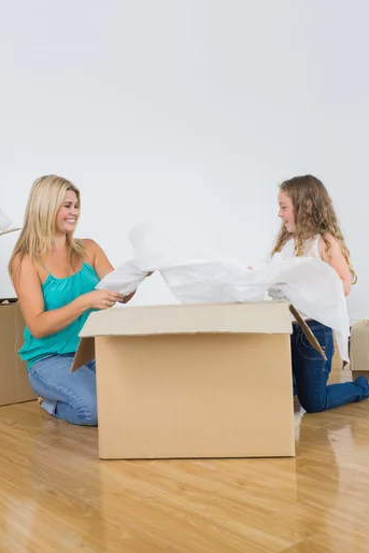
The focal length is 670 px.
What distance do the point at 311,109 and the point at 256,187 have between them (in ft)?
1.67

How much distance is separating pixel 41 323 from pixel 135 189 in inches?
70.0

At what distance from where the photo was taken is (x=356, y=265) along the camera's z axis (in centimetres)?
362

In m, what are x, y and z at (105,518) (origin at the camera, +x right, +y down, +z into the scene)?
(-0.13, 0.41, 1.14)

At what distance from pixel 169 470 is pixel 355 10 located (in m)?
2.89

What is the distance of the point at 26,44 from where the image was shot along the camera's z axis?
304cm

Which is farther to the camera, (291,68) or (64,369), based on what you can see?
(291,68)

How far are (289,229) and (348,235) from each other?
1633mm

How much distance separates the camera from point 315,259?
1.48 m

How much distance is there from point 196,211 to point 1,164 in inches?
46.4

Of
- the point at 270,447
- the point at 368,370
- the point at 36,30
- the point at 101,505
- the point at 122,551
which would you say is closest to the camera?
the point at 122,551

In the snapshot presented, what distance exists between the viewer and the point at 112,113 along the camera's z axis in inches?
134

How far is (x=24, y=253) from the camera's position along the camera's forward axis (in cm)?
189

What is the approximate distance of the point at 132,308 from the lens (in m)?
1.45

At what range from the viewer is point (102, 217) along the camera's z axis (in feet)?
11.1

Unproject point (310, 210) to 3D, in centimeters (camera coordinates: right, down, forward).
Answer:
(38, -20, 203)

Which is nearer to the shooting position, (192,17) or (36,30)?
(36,30)

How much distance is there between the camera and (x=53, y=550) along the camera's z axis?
40.2 inches

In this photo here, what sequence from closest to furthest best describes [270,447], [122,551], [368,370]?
[122,551] < [270,447] < [368,370]

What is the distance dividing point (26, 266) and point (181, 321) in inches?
26.2

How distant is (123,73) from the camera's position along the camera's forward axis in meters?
3.45

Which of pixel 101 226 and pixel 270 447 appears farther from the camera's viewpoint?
pixel 101 226

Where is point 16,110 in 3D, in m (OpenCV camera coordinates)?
(-0.75, -0.74, 3.00)
